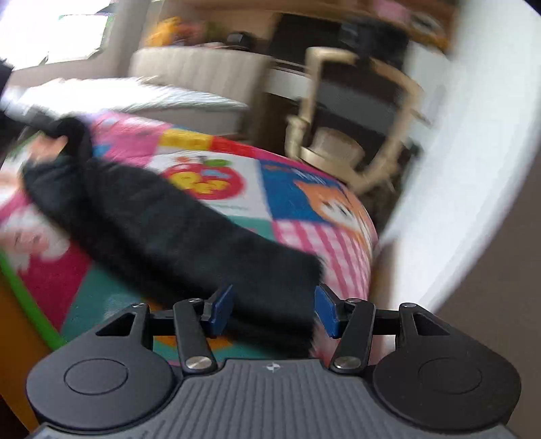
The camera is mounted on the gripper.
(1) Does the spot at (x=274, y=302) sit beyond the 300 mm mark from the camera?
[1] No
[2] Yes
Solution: 1
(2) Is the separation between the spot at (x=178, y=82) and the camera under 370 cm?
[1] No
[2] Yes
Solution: 2
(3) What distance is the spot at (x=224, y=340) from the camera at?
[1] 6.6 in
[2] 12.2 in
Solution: 1
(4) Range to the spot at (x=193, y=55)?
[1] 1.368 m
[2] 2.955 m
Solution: 1
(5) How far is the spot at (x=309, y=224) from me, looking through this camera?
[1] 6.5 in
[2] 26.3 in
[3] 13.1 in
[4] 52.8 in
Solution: 3
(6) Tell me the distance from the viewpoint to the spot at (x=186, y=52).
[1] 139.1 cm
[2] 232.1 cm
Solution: 1
